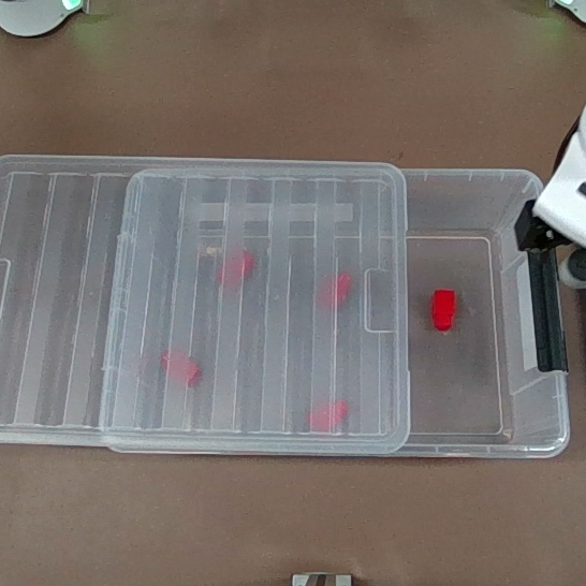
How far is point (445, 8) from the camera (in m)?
1.314
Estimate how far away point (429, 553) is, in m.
0.983
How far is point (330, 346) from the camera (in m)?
0.902
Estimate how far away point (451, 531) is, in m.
0.991
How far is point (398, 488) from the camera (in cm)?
101.4
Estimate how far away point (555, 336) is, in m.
0.898
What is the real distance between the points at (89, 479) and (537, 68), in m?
1.005
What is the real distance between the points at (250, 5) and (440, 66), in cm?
36.7
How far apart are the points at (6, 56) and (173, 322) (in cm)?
69.6
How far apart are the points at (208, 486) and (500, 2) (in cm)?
98.9
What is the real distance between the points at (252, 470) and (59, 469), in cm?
28.1
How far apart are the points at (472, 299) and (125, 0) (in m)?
0.844
